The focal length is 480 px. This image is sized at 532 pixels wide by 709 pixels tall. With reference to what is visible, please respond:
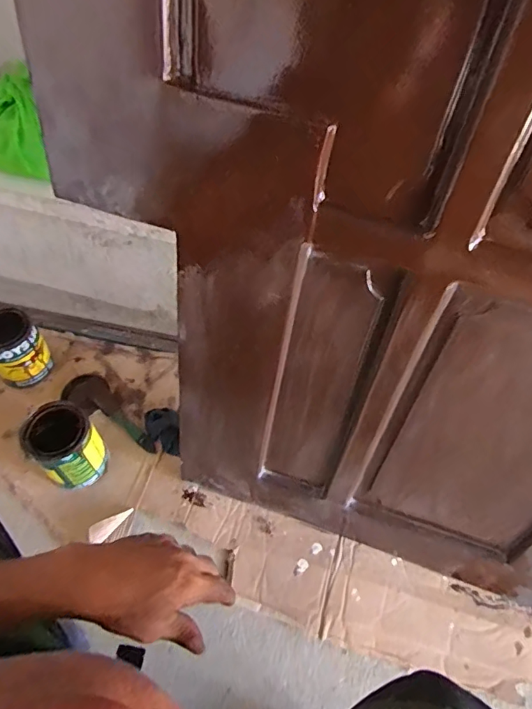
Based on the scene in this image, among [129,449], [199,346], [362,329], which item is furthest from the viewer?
[129,449]

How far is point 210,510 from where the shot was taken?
82.5cm

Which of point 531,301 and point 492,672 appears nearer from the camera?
point 531,301

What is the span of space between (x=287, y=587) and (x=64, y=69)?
29.12 inches

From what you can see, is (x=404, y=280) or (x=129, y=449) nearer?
(x=404, y=280)

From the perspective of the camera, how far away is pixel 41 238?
0.981 metres

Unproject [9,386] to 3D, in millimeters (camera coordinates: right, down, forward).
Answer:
(-520, 64, 966)

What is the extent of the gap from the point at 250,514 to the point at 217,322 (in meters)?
0.418

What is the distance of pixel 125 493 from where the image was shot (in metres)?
0.852

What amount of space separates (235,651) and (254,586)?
0.301ft

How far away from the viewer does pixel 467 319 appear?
0.465 meters

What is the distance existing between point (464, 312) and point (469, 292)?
0.071 ft

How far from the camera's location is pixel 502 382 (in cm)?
49.3

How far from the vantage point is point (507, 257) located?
1.359 feet

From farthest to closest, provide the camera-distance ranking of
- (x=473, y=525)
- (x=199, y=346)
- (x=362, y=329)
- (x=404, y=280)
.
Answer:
(x=473, y=525)
(x=199, y=346)
(x=362, y=329)
(x=404, y=280)

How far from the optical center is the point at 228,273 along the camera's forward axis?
49.9 cm

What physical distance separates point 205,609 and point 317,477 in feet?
0.868

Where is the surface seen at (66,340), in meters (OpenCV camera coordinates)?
(-0.437, -0.031, 1.041)

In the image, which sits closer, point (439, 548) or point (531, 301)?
point (531, 301)

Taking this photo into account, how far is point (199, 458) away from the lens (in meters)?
0.787

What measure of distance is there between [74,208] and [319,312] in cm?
57.7

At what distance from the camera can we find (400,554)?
788mm

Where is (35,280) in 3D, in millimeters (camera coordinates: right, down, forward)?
(-534, -171, 1104)
